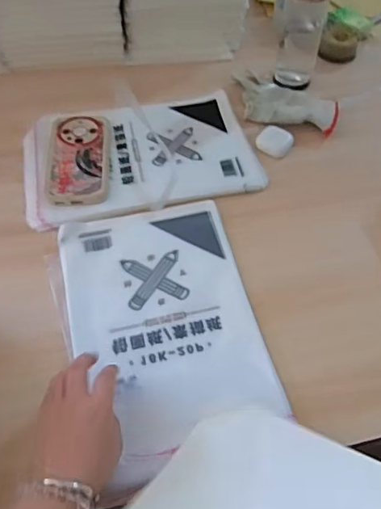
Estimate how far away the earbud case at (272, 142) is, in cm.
75.7
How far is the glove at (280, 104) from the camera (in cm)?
79.3
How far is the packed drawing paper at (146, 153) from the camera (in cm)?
73.7
